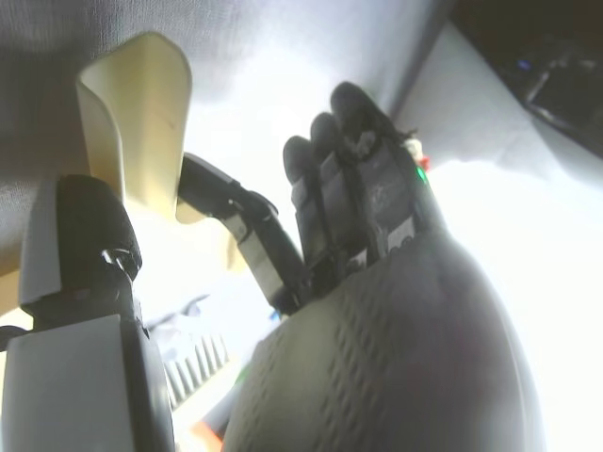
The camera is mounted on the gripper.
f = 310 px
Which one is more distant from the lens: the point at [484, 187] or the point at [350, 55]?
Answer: point at [484, 187]
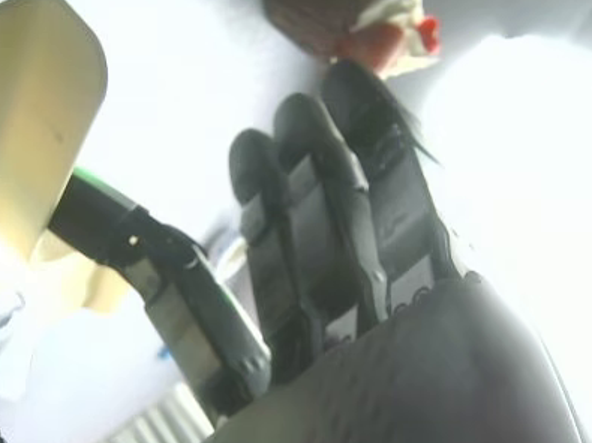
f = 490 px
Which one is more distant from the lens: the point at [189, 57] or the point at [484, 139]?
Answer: point at [484, 139]
